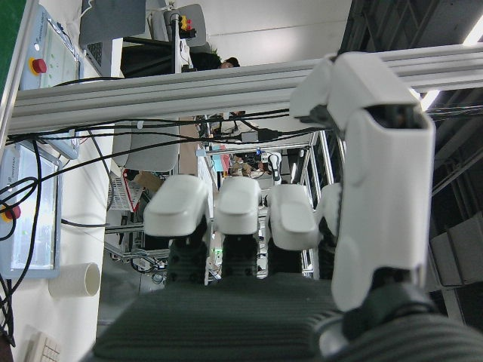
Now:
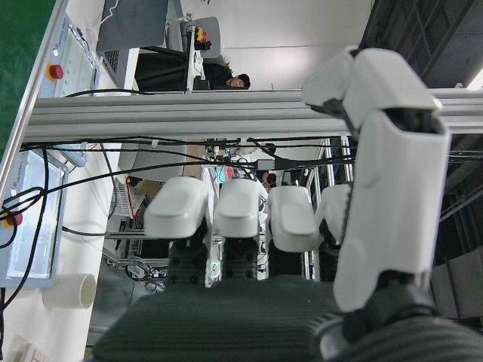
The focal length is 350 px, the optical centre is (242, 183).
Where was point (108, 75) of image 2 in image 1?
[93, 67]
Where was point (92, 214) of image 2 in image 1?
[90, 207]
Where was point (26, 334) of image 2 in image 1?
[36, 323]
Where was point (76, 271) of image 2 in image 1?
[79, 262]
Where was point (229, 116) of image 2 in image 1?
[208, 92]
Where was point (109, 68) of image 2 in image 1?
[93, 61]
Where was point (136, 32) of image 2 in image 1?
[117, 22]
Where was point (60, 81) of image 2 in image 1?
[44, 75]
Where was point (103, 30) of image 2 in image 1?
[83, 23]
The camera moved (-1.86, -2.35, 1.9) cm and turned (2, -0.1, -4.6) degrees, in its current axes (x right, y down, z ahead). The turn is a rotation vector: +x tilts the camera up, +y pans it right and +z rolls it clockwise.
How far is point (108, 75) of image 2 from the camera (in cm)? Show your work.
In image 1: (93, 67)
Lens distortion: small
Corrected for the turn = (93, 67) rotated by (-2, 0.1, 4.6) degrees = (105, 69)
Parallax in y = 69 - 75 = -6 px, too small to triangulate
Depth ~ 118.9 cm
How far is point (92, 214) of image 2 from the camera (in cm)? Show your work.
In image 1: (90, 207)
Lens distortion: small
Corrected for the turn = (90, 207) rotated by (-2, 0.1, 4.6) degrees = (88, 207)
Parallax in y = 207 - 214 = -7 px, too small to triangulate
Depth ~ 109.0 cm
